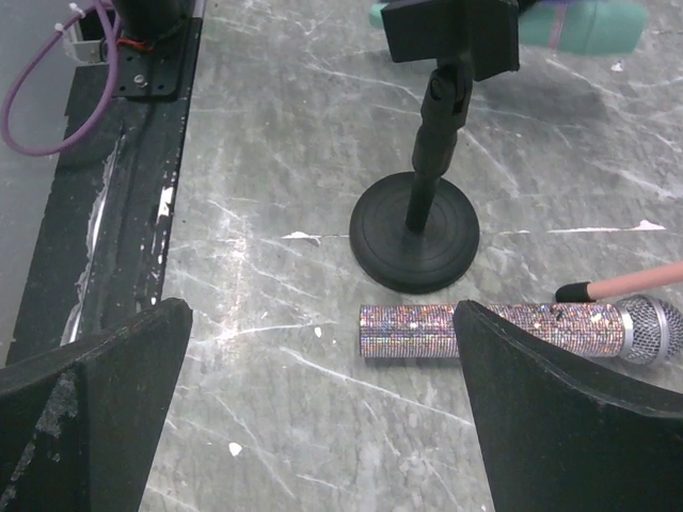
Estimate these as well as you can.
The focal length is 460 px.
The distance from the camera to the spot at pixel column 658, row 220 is 15.8 inches.
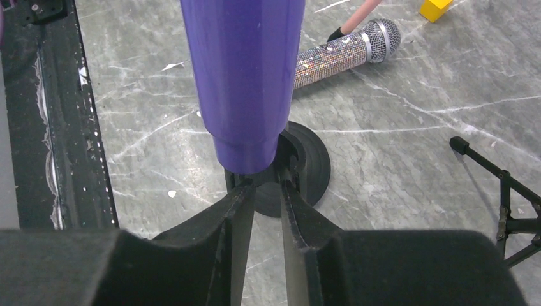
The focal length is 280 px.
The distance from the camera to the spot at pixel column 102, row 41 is 16.1 inches.
